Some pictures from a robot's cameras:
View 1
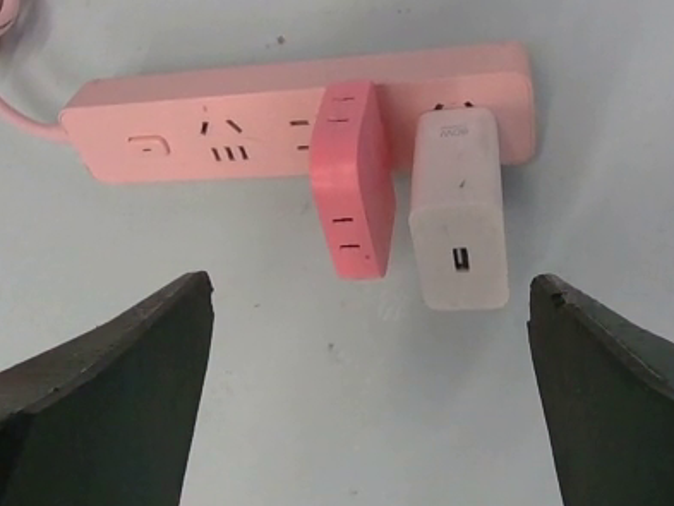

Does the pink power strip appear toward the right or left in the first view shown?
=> Left
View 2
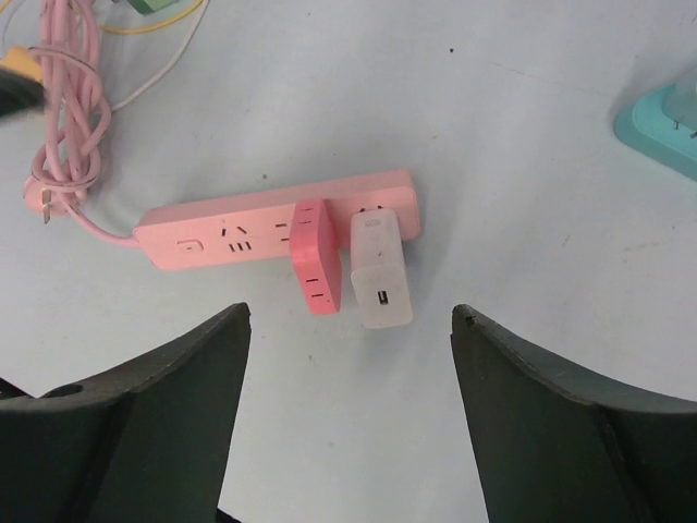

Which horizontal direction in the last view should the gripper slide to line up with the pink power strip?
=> Left
